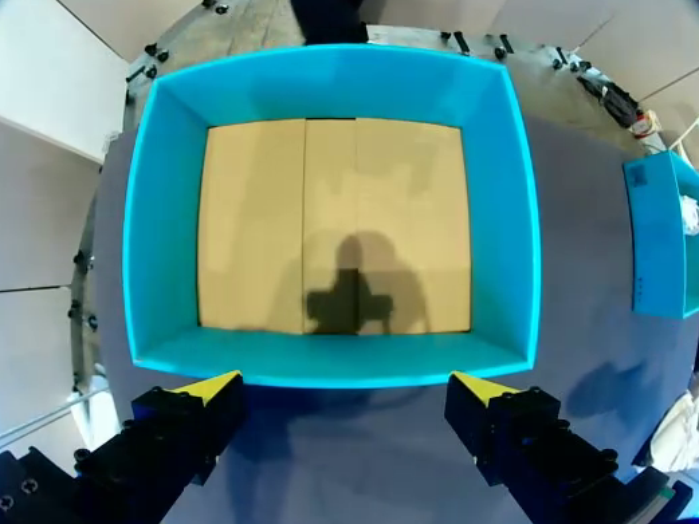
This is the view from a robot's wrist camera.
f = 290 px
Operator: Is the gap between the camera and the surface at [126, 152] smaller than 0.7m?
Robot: Yep.
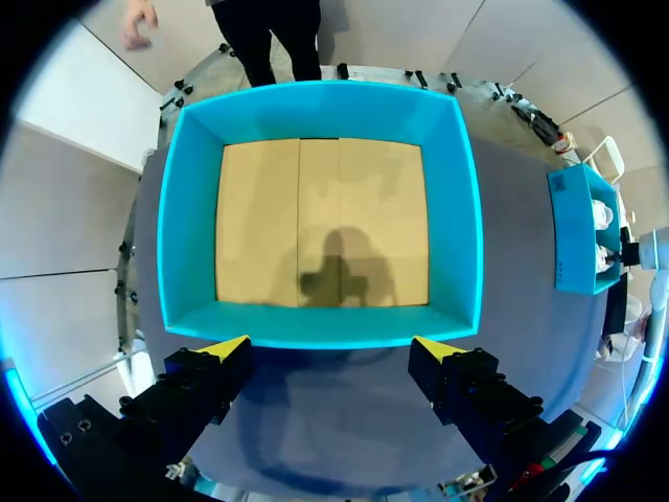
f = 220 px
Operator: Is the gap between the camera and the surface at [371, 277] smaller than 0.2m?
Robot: Nope.
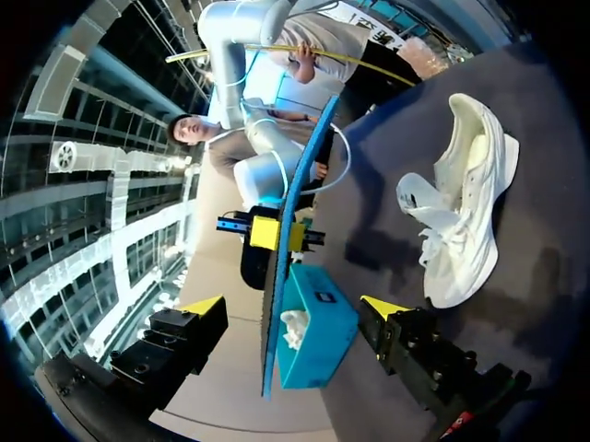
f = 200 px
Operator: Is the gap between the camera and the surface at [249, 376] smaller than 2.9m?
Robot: Yep.
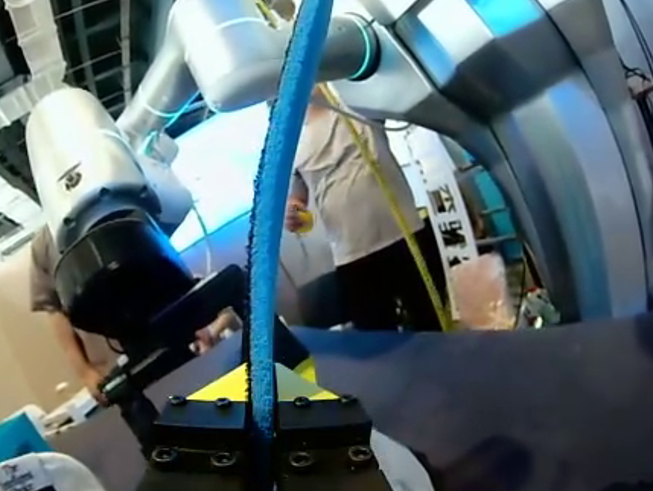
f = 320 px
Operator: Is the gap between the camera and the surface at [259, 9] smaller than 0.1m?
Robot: Nope.
